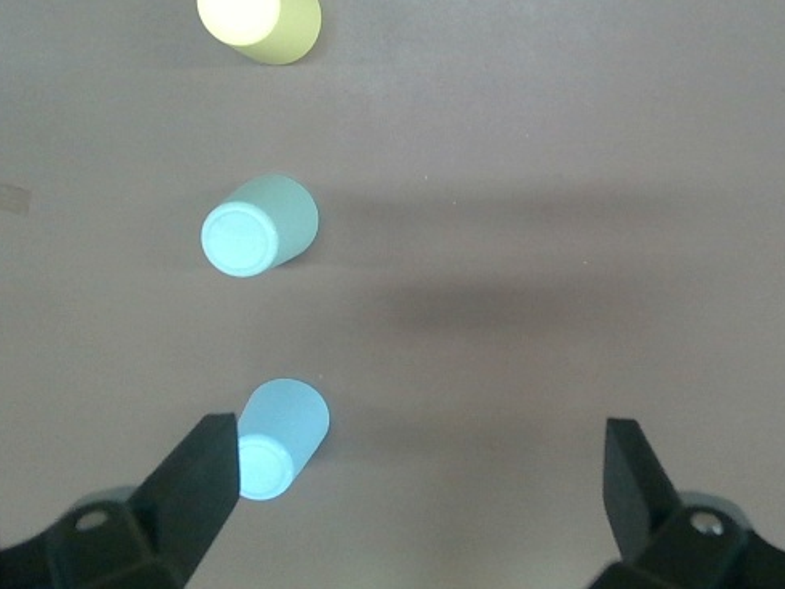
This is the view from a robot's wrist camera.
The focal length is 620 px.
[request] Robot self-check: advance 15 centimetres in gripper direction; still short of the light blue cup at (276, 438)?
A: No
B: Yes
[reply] B
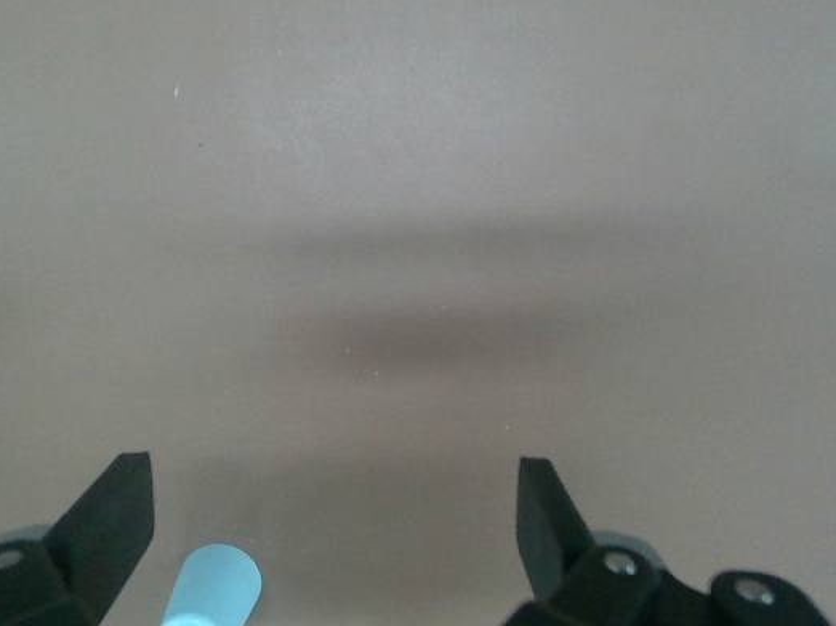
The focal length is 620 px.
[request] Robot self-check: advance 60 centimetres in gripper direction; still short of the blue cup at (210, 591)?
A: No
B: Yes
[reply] A
